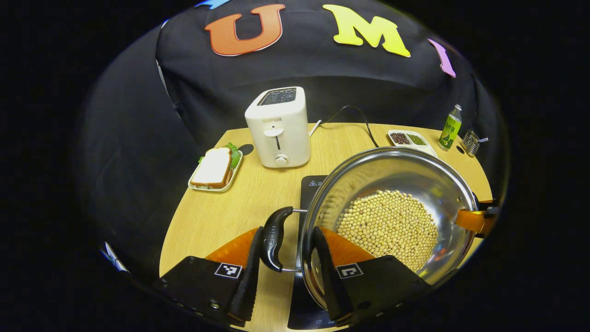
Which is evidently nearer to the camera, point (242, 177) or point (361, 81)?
point (242, 177)

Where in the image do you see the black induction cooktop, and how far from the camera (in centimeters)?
(313,184), 24.2 centimeters

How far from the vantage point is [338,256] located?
0.274 ft

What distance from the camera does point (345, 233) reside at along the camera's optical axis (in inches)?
6.78

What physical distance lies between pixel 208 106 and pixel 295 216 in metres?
0.558

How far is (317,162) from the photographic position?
344 millimetres

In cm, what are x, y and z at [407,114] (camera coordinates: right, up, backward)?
(49.0, 26.6, -45.5)

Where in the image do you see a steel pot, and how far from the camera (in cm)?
(392,168), 18.4 cm

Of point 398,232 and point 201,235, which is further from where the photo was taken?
point 201,235

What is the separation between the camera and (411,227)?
0.496ft

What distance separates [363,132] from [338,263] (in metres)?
0.443

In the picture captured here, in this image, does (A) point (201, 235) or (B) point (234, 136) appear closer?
(A) point (201, 235)

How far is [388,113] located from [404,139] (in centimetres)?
19.7

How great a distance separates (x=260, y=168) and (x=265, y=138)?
104 millimetres

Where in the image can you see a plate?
(231, 180)

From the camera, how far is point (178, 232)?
8.62 inches

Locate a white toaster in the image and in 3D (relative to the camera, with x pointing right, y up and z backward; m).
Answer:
(276, 127), at (-0.030, 0.083, -0.246)

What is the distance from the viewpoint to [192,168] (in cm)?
57.2

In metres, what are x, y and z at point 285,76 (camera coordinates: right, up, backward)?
(-0.028, 0.347, -0.398)

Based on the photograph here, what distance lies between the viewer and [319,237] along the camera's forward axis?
11.4cm

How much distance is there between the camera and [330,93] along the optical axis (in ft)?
1.440
